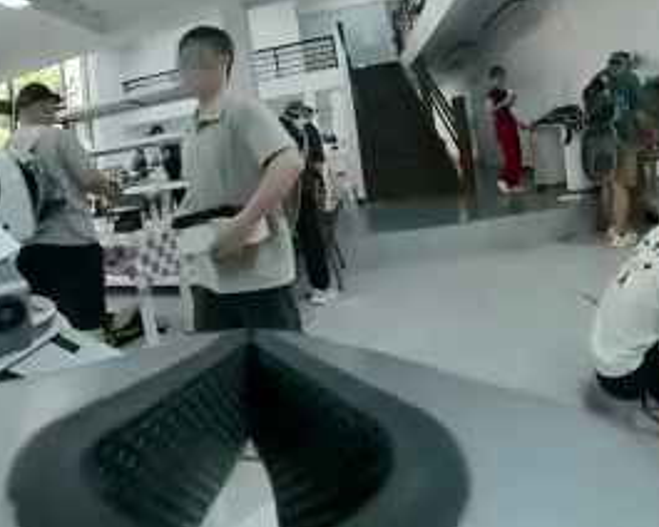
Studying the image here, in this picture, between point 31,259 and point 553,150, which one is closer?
point 31,259

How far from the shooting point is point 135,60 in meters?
4.04

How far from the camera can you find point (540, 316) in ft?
7.42

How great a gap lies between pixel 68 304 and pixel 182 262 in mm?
836

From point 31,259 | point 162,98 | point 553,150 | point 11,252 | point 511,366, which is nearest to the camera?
point 11,252

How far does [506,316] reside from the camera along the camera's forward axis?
2354 mm

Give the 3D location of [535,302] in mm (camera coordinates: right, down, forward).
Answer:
(1333, 298, 2455)

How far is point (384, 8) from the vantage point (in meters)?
4.18

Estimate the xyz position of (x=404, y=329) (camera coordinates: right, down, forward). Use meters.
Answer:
(0.456, 0.409, 2.426)

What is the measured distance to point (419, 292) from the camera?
2.96 m

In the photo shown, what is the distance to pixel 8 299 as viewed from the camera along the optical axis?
0.13 metres

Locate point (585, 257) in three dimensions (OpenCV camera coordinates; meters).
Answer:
(2.049, 0.055, 2.899)

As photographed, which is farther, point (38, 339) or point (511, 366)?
point (511, 366)

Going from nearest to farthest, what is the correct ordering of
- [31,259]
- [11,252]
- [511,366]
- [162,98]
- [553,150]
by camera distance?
[11,252], [31,259], [511,366], [162,98], [553,150]

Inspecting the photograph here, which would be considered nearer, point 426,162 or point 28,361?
point 28,361

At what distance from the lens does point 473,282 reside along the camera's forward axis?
2.95m

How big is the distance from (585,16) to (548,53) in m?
0.83

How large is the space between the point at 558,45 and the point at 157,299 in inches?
198.58

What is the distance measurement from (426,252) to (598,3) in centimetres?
299.7

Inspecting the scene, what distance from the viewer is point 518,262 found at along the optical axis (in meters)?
3.13

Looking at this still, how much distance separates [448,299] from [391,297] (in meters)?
0.41

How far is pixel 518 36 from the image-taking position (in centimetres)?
427.7

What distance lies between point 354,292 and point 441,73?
359.9cm
